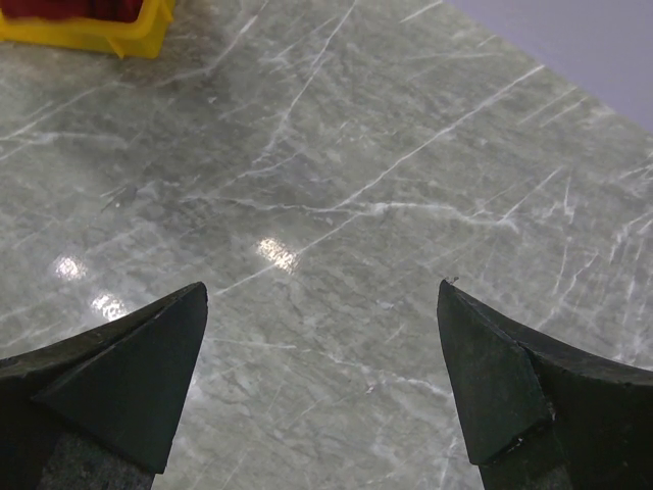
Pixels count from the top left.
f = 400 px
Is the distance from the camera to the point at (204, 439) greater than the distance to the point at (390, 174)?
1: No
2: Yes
1

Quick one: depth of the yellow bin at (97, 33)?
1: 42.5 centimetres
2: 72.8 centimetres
1

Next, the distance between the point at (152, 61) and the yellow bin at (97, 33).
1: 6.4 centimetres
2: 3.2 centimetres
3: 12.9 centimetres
1

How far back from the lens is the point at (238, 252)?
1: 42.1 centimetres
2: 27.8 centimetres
1

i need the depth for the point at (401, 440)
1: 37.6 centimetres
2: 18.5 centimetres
1

